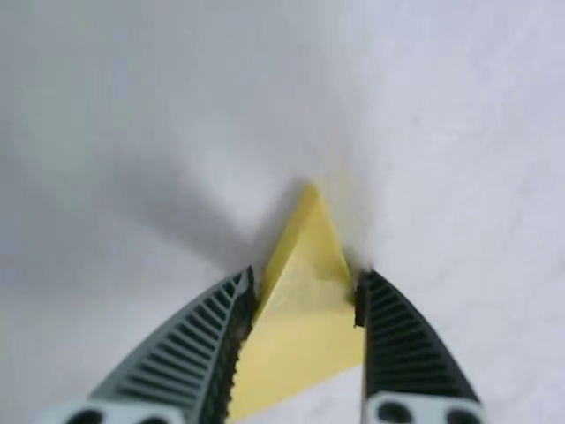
### Find the real distance, not the image one, between the spot at pixel (86, 211) and the spot at pixel (420, 361).
(a) 4.6 cm (b) 6.6 cm (c) 9.5 cm (d) 3.2 cm
(c)

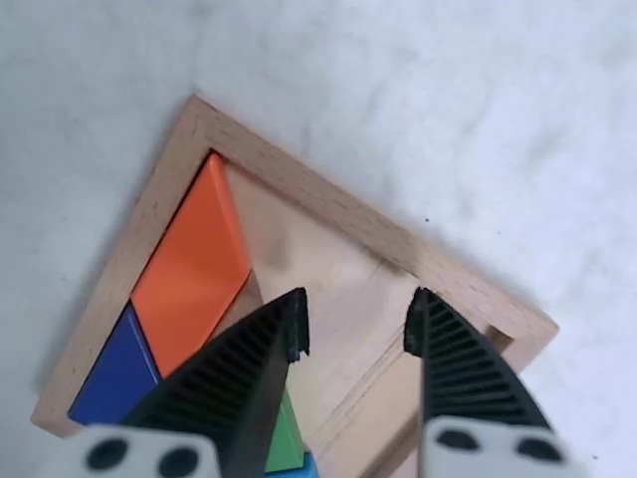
### Find the real distance, not the image one, between the spot at pixel (66, 101) and the spot at pixel (186, 272).
(a) 5.6 cm (b) 3.6 cm (c) 1.5 cm (d) 2.4 cm
(a)

